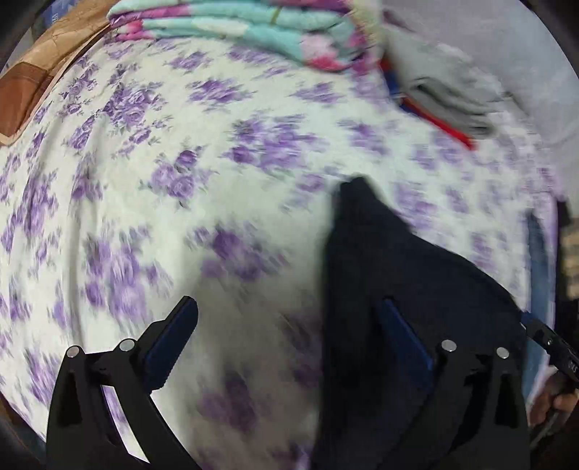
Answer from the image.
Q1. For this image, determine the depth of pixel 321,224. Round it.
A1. 16 cm

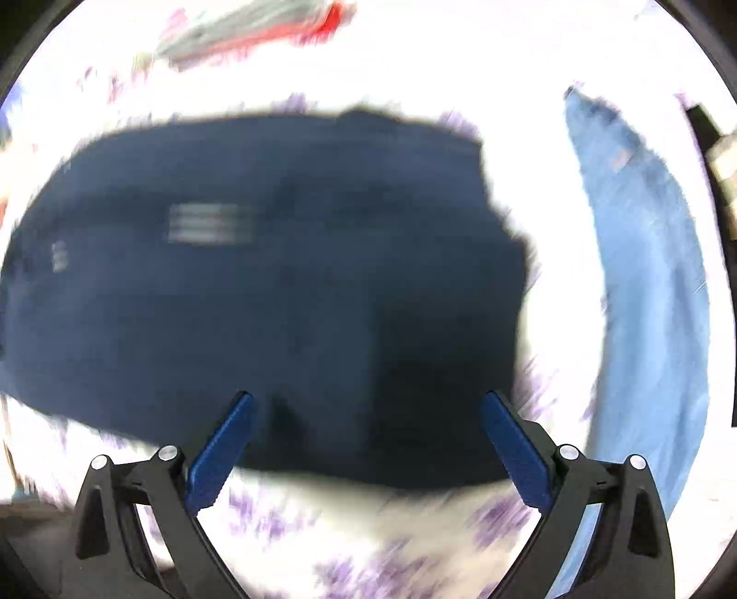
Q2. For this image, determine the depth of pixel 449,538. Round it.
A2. 13 cm

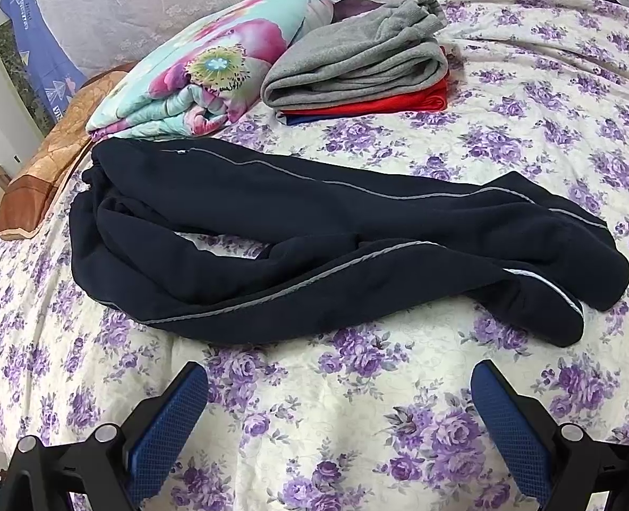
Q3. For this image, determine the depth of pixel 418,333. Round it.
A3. 21 cm

